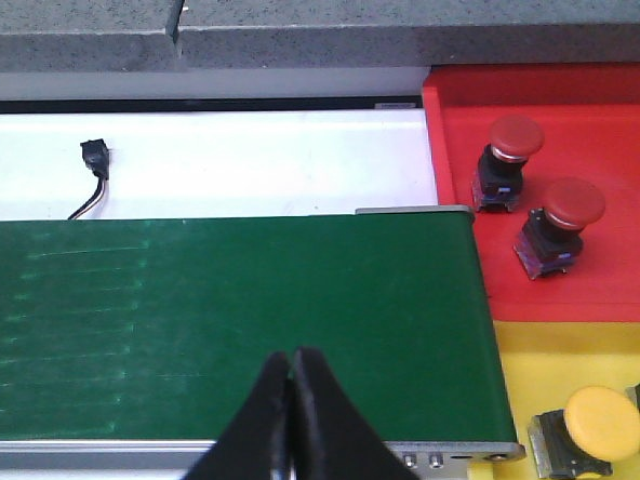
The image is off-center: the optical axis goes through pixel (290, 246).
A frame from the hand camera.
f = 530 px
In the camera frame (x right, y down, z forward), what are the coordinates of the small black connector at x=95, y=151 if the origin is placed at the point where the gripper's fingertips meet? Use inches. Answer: -7.0, -4.6, 14.2
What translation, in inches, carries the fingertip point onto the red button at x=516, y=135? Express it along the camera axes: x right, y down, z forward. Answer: 6.1, -4.3, 10.3
